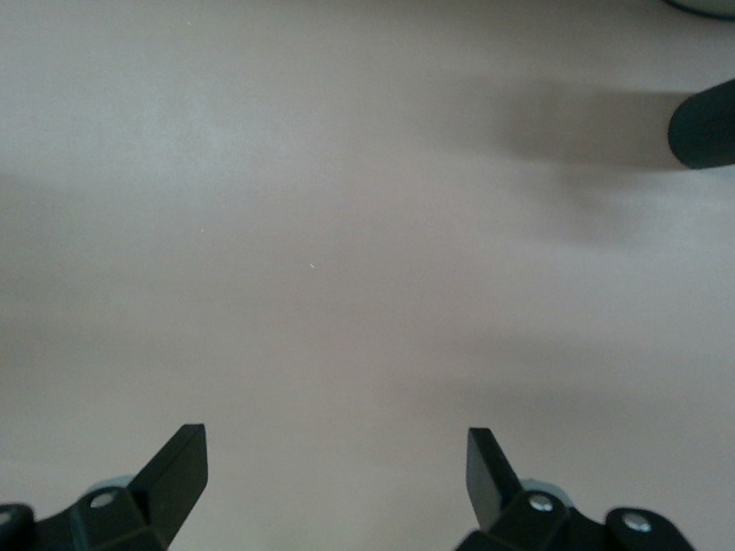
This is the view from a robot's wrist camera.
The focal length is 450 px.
* **pixel (x=370, y=303) depth estimate:** 591 mm
* **pixel (x=486, y=126) to pixel (x=370, y=303) straight line:** 270 mm
* **camera depth of pixel (x=528, y=160):** 564 mm
* **sensor-to-pixel (x=486, y=126) distance:** 558 mm
* **pixel (x=455, y=480) z-depth:** 627 mm
* **range to pixel (x=625, y=341):** 597 mm
* **range to pixel (x=419, y=277):** 586 mm
